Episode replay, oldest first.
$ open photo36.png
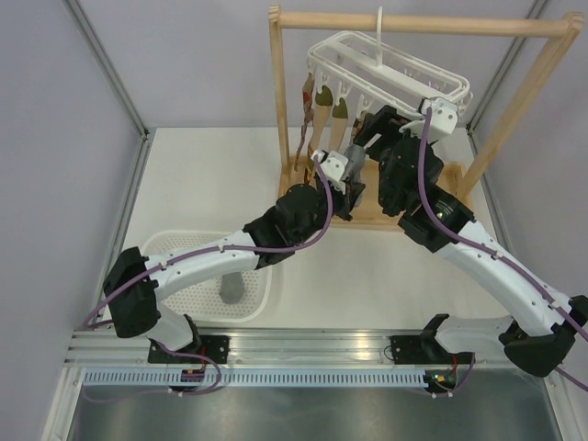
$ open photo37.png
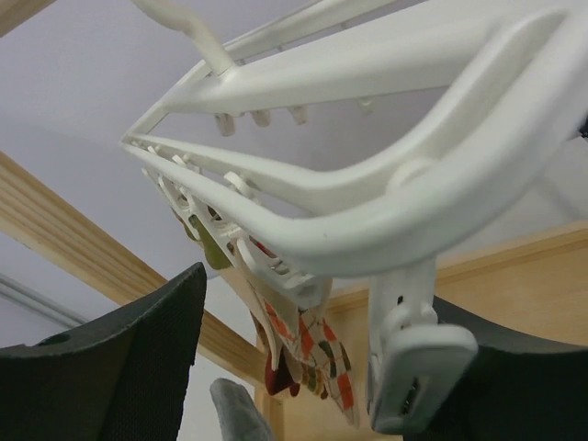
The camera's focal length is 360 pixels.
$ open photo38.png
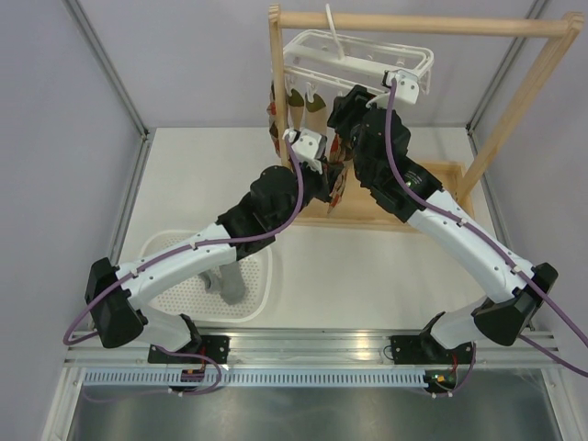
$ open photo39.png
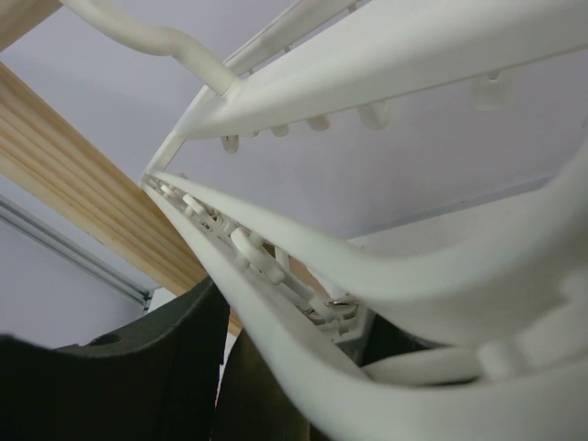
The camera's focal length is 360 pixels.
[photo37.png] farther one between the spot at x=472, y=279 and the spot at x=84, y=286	the spot at x=84, y=286
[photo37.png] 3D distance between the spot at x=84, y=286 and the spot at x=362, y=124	0.711m
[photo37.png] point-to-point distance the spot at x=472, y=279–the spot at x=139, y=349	0.567m
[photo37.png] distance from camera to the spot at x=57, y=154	0.588m
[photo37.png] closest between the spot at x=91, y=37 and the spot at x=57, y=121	the spot at x=91, y=37
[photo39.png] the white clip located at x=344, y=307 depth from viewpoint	0.097m
